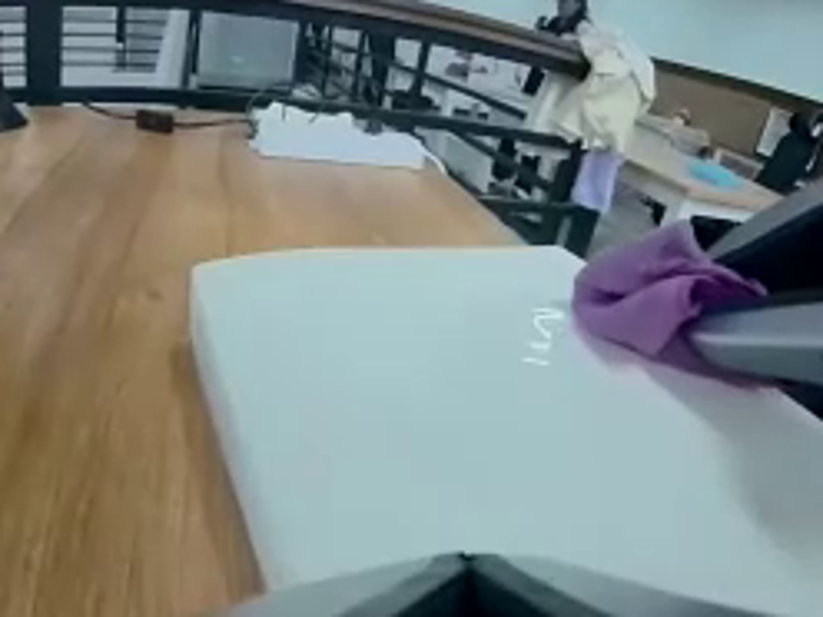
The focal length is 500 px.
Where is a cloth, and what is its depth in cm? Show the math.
Location: (648, 293)
Opposite edges: (633, 352), (696, 242)
Span in the image = √((696 − 633)² + (352 − 242)²) = 127 px
Physical span ≈ 5.6 cm
Distance = focal length × physical span / span in the image = 500 × 5.6 / 127 = 22.0 cm
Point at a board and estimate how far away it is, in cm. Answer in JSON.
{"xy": [469, 416], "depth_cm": 16.4}
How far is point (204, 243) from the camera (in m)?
0.367
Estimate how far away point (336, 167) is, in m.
0.612
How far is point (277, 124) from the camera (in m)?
0.638
